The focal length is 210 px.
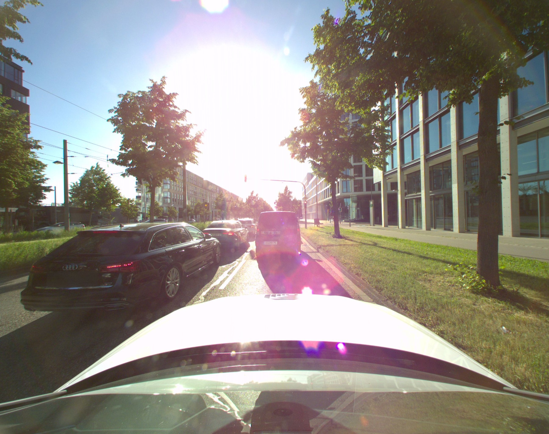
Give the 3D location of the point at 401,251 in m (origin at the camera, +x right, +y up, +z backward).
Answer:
(4.78, -1.38, -8.00)

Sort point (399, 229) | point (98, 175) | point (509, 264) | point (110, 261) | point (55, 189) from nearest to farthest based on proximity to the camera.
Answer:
point (110, 261), point (509, 264), point (399, 229), point (55, 189), point (98, 175)

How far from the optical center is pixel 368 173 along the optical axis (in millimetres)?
47837

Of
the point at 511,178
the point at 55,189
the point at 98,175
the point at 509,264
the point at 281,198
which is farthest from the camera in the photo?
the point at 281,198

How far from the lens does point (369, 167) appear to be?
48.2 feet

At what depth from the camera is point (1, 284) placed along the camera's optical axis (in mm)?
4918

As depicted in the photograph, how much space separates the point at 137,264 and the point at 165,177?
1454 cm

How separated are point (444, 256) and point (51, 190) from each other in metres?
39.4

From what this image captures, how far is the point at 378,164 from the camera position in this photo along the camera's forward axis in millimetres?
12364

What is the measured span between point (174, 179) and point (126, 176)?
10.1 ft

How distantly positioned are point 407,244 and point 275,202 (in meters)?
60.4

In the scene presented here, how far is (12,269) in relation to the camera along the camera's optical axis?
5.67 metres

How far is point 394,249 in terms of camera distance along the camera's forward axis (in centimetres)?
848

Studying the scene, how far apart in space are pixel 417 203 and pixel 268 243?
24.3 m

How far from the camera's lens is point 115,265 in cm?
301

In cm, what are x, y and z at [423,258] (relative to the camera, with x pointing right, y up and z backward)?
(482, -139, -683)

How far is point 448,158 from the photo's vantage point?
63.0ft

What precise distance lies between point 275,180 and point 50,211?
33755 mm

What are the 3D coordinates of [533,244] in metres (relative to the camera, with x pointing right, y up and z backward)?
(12.01, -1.34, -9.69)

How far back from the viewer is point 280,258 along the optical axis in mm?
7594

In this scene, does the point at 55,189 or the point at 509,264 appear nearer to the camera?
the point at 509,264

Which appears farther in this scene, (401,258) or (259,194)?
(259,194)

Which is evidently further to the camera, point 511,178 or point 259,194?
point 259,194
